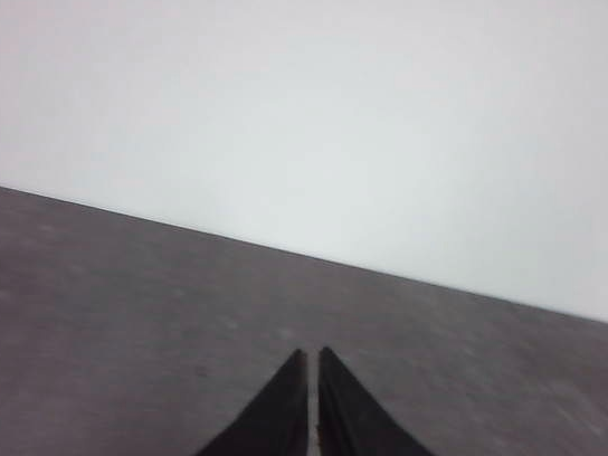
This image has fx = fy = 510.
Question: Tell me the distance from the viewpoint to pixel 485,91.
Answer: 70.1 cm from the camera.

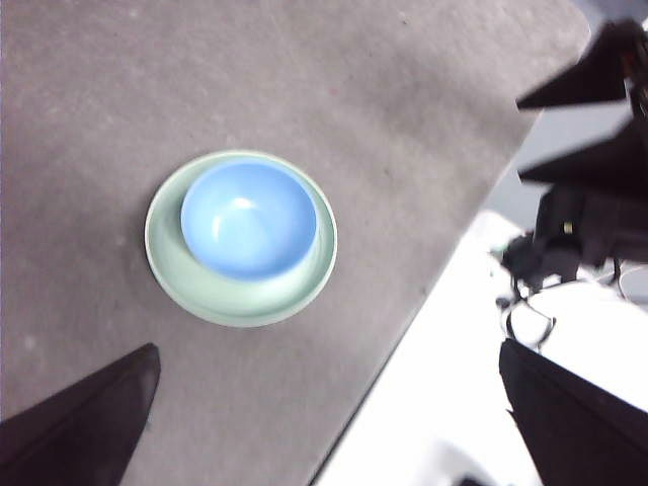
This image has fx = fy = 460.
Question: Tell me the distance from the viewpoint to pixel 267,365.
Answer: 47.0 cm from the camera.

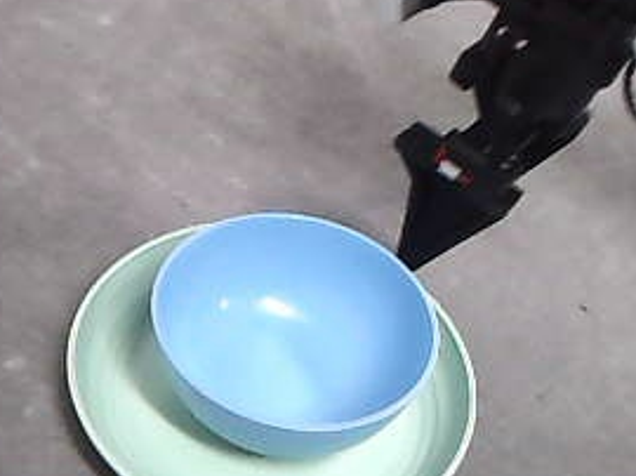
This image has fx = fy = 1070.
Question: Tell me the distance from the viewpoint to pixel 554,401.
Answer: 56.4 cm from the camera.

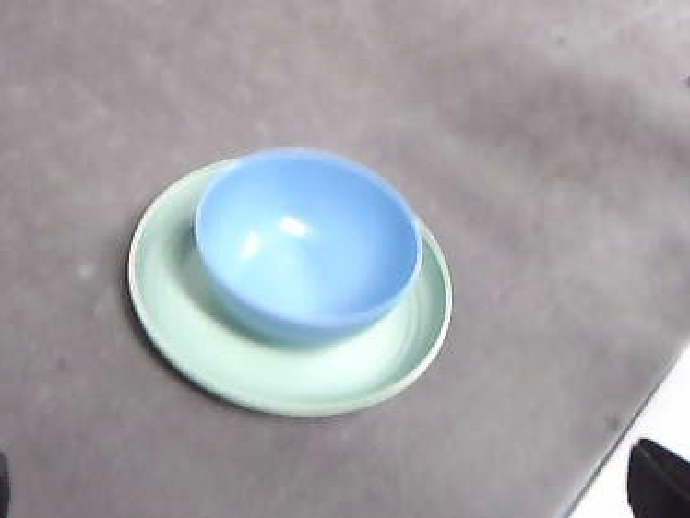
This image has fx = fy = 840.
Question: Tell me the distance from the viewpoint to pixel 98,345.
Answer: 47.8 cm from the camera.

